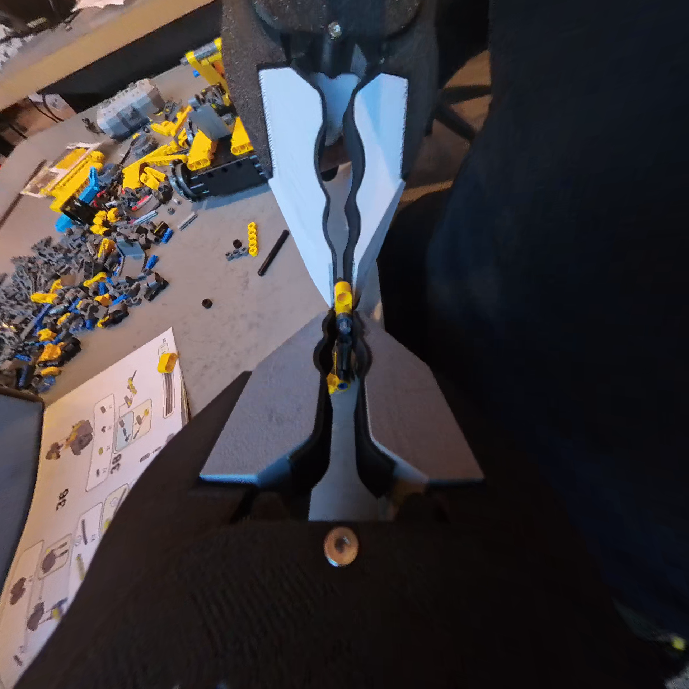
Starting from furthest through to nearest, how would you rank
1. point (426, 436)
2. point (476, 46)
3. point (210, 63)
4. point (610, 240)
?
point (210, 63) > point (476, 46) > point (610, 240) > point (426, 436)

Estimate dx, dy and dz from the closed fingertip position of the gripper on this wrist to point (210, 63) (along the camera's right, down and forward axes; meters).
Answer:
(-0.131, -0.259, 0.130)

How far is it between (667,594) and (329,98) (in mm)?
257

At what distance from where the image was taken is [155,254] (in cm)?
29.6

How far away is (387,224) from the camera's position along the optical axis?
140 mm

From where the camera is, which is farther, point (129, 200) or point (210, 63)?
point (129, 200)

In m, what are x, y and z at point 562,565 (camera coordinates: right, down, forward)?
(0.038, 0.039, 0.051)

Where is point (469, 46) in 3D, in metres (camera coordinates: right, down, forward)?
(0.095, -0.228, 0.220)

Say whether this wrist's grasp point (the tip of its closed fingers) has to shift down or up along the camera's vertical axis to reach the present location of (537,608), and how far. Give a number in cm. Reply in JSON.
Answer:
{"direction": "down", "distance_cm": 5.4}

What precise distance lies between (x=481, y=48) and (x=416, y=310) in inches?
8.92

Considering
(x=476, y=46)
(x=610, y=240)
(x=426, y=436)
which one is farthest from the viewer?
(x=476, y=46)

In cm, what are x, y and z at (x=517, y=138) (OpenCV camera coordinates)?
(7.6, -9.1, 12.7)

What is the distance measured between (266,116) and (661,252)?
0.495ft

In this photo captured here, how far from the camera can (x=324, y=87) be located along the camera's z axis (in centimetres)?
13.8

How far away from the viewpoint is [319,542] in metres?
0.050

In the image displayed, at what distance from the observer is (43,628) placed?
0.149m

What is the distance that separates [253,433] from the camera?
74 millimetres

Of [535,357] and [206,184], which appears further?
[206,184]

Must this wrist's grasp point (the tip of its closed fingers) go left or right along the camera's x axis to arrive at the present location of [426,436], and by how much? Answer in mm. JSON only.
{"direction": "right", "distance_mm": 21}

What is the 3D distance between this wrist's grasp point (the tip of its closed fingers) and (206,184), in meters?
0.238

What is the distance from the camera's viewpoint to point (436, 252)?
0.545ft

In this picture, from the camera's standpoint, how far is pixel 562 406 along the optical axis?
0.400 feet

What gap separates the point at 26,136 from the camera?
215.3 centimetres

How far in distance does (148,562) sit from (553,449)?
0.481ft

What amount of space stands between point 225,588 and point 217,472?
2.5cm

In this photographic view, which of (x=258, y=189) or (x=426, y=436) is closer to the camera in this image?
(x=426, y=436)

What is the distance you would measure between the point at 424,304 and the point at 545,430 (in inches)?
3.48
